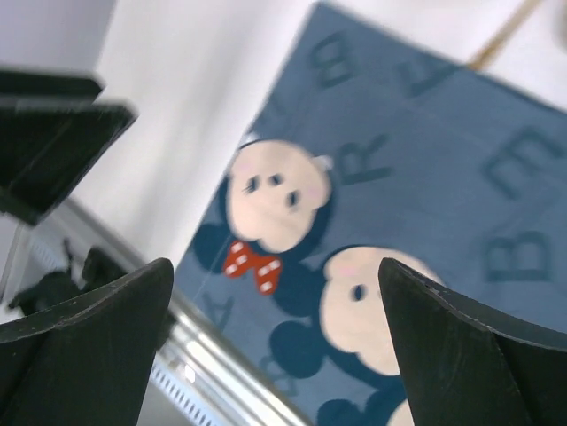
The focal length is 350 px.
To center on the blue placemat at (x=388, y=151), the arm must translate right.
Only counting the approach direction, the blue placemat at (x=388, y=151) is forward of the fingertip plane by 202 mm.
